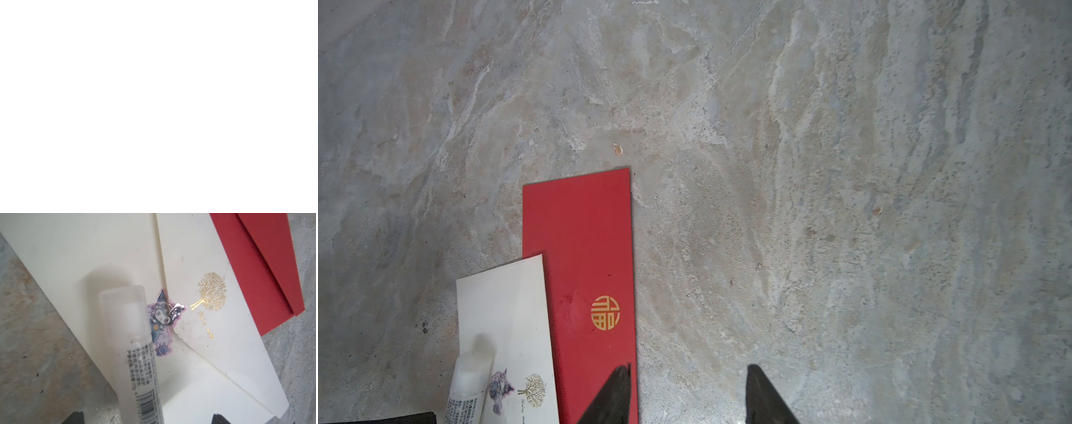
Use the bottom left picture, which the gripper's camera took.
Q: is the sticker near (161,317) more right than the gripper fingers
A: Yes.
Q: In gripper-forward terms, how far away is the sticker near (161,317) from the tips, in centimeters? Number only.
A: 4.0
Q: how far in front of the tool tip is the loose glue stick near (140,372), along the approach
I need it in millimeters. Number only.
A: 6
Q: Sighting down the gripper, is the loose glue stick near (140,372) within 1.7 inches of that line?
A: Yes.
